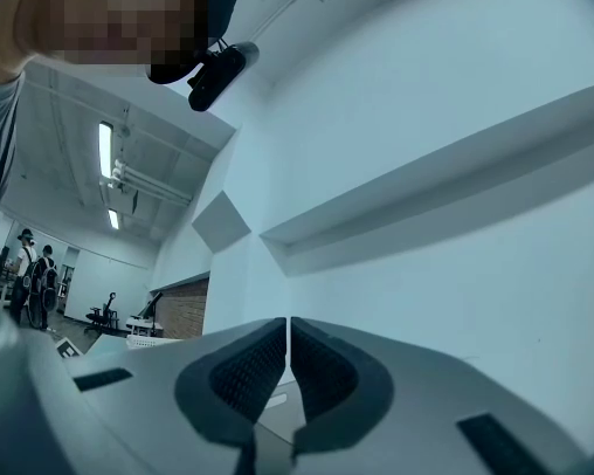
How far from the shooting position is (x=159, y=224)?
3.439m

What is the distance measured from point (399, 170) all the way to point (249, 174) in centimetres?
59.0

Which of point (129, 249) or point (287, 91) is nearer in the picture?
point (287, 91)

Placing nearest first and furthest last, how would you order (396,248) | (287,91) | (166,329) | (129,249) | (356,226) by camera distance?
(396,248) → (356,226) → (287,91) → (166,329) → (129,249)

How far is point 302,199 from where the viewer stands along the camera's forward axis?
21.68 inches

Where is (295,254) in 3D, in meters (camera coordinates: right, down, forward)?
(-0.007, 0.069, 0.716)

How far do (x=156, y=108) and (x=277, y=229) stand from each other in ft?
3.135

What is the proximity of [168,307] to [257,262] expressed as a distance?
2424mm

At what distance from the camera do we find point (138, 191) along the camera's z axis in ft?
7.832

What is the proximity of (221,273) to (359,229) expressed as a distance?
1.963ft

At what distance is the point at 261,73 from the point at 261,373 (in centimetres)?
194.4

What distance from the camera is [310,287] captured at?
0.615 m

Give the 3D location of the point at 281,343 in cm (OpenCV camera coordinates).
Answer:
(-0.9, 6.4, 9.8)

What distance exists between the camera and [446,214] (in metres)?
0.380

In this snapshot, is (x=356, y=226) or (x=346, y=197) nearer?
(x=346, y=197)

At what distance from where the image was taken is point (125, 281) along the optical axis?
3498mm

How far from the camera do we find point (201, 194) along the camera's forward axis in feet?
2.977

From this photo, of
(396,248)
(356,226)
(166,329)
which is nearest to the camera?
(396,248)

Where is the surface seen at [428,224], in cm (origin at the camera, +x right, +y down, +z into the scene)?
(34.6, -3.5, 40.8)

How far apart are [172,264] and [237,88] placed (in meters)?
2.149

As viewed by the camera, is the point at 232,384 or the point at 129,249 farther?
the point at 129,249

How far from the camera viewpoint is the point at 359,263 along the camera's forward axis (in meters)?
0.517

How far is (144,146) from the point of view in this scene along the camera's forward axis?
1795 mm
